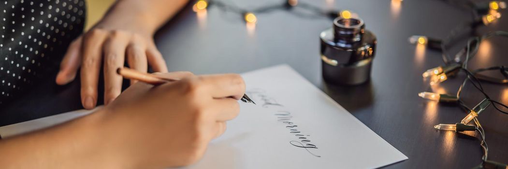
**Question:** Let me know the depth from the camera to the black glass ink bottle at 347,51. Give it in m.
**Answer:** 0.767

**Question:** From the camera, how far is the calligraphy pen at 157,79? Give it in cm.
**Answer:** 67.0

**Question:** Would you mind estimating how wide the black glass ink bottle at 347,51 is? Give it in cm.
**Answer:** 5.8

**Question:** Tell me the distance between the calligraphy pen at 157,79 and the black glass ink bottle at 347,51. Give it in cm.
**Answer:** 21.8

